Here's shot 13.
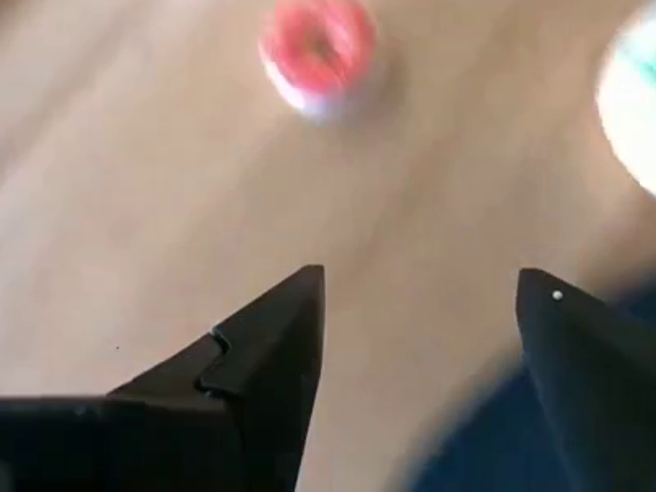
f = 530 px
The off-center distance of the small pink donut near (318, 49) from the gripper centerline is 1.4 inches to the left.
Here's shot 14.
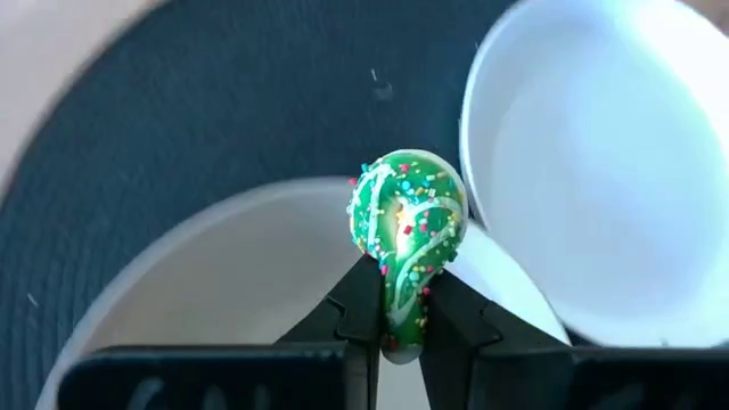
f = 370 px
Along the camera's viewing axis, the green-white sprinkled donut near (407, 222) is 3.3 inches out.
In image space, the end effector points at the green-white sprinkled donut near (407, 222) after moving up.
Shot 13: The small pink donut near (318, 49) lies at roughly 8.3 inches from the camera.
